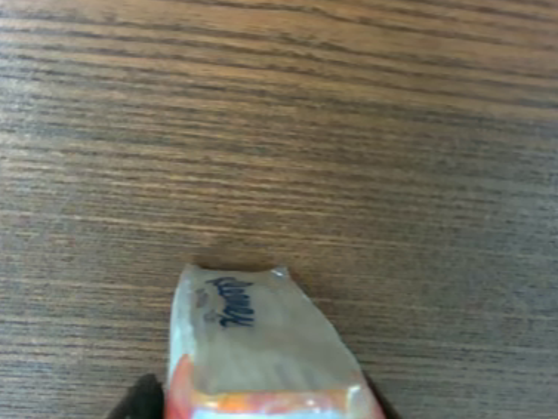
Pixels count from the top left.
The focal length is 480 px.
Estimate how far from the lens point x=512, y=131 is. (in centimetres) 11.2 cm from the camera.
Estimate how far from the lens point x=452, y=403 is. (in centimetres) 12.1 cm from the camera.
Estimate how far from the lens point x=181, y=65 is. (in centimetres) 10.3 cm from the camera.
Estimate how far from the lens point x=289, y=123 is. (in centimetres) 10.7 cm from the camera.
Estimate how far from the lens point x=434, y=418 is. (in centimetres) 12.1 cm from the camera.
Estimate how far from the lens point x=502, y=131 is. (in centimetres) 11.2 cm from the camera.
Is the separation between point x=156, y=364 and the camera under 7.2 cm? No
